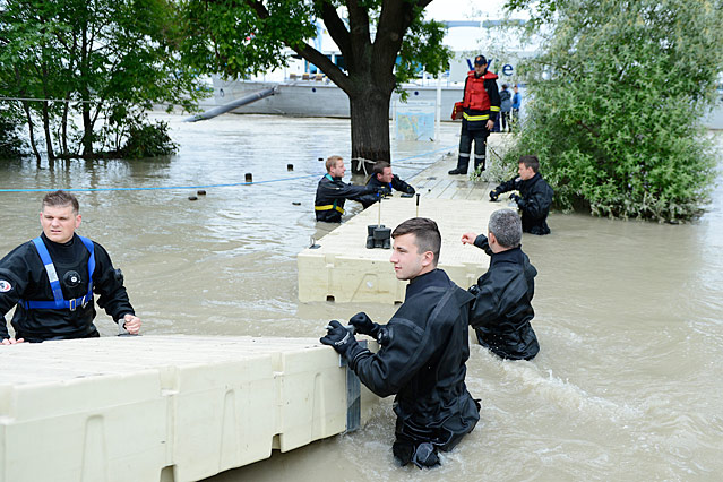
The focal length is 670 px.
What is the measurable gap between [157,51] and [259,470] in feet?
44.8

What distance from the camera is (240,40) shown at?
11297 millimetres

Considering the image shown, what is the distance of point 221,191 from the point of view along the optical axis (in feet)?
39.9

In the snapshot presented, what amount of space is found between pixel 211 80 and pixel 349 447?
4097 cm

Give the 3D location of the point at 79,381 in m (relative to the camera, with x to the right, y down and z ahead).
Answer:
(-0.97, 0.48, 2.31)

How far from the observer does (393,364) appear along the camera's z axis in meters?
3.10

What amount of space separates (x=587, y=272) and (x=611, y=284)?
0.49 meters

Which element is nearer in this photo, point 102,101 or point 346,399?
point 346,399

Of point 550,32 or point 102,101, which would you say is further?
point 102,101

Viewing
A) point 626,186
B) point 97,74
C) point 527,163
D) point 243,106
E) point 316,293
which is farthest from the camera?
point 243,106

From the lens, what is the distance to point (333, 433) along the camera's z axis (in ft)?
11.1

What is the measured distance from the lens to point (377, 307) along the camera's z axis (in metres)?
5.93

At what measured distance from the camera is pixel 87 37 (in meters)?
15.0

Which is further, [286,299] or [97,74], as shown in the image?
[97,74]

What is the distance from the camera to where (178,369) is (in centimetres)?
260

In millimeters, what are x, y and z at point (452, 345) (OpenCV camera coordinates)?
(431, 498, 3211)

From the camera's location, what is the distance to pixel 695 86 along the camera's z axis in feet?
31.6

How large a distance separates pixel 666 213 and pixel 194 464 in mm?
9121

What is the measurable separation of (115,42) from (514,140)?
9266mm

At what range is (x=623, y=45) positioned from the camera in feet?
31.7

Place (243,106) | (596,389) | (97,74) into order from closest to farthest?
(596,389)
(97,74)
(243,106)

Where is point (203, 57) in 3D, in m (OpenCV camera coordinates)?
(-2.78, -3.22, 11.82)

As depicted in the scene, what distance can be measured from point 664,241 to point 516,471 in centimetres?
636
